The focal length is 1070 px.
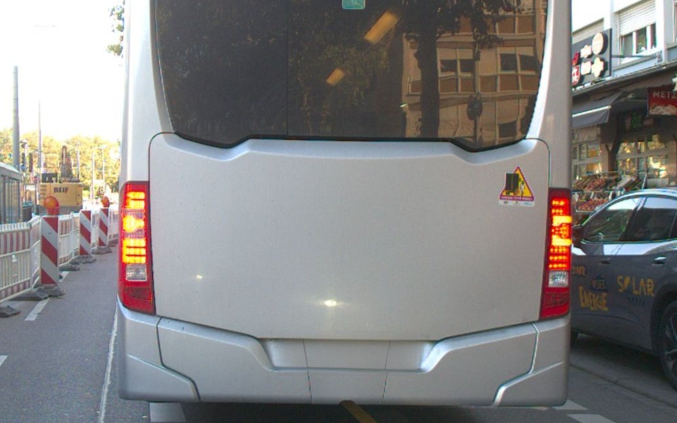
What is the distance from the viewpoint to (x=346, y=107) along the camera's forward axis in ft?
18.7

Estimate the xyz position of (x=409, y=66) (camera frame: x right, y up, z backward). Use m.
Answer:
(0.38, 0.74, -5.77)

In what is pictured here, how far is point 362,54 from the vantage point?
5.73 meters

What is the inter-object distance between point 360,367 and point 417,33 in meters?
1.73

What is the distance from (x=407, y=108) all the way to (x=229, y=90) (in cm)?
95

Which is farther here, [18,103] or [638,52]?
[18,103]

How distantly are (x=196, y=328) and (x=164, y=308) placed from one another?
204 mm

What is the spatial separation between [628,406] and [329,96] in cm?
399

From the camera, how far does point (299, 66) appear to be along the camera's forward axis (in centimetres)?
573

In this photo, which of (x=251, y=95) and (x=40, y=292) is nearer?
(x=251, y=95)

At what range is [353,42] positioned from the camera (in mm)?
5701

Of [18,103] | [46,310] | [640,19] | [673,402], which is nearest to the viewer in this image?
[673,402]

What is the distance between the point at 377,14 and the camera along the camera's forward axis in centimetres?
571

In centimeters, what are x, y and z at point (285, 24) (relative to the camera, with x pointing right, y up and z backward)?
(-28, 94, -565)

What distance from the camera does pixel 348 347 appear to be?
5558 mm

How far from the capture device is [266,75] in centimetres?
572

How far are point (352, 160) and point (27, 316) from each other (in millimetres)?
8739

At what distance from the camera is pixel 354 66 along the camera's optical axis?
5.77 metres

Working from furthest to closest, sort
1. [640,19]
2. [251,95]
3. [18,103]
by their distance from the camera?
[18,103]
[640,19]
[251,95]

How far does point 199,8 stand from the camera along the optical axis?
565 centimetres

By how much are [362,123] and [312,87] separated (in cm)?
32

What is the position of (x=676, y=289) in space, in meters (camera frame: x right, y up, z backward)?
(2.75, -0.61, -9.07)
